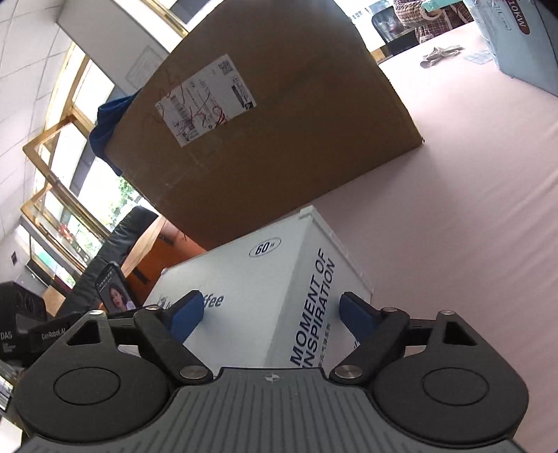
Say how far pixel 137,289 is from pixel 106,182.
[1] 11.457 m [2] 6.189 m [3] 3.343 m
3
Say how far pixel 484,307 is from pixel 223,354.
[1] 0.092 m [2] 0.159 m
2
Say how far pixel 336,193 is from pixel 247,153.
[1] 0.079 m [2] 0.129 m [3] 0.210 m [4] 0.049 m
2
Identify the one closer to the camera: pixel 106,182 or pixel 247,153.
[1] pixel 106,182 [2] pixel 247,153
2
